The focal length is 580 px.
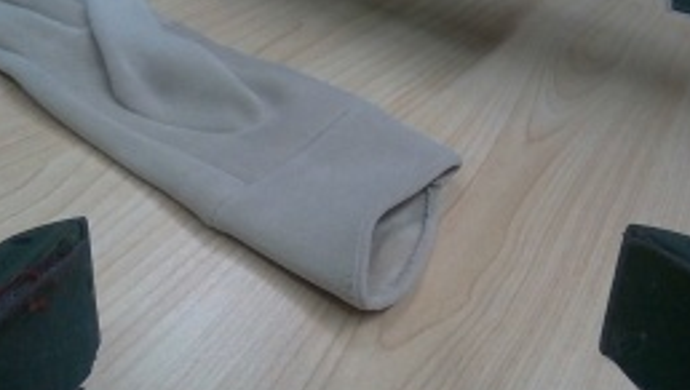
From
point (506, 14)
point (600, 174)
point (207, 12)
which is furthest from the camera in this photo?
point (506, 14)

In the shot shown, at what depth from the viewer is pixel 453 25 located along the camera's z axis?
326mm

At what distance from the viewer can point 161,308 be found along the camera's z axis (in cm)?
15.8

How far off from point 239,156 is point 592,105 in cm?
16.7

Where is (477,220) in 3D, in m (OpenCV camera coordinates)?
(0.046, 0.009, 0.207)

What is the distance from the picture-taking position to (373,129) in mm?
226

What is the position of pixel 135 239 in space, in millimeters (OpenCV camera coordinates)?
(-66, 14, 176)

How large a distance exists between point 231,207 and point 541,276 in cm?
10.3

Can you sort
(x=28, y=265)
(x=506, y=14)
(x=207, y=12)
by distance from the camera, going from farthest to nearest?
(x=506, y=14) > (x=207, y=12) > (x=28, y=265)

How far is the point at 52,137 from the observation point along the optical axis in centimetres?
20.7

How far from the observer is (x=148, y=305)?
15.8 centimetres

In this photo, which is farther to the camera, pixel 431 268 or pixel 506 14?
pixel 506 14

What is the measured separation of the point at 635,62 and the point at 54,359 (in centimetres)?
32.3

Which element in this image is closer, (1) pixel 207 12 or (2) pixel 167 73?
(2) pixel 167 73

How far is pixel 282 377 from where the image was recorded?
148mm

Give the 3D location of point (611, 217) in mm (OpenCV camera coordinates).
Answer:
(96, 9, 219)

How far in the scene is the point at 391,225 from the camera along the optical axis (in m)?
0.198

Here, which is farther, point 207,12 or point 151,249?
point 207,12

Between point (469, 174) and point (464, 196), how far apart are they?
14 millimetres

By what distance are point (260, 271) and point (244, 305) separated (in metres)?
0.015

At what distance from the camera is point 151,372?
0.143 metres

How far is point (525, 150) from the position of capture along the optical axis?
0.244 m

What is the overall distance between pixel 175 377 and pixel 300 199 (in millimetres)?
78
